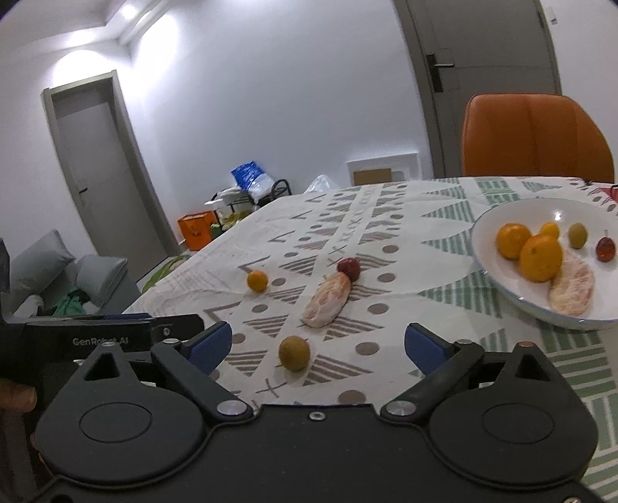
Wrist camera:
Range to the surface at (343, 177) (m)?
1.833
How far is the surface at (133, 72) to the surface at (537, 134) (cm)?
314.6
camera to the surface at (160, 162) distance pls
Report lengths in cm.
242.9
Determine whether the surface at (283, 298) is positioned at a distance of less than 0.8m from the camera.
Yes
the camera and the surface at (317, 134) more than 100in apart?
No
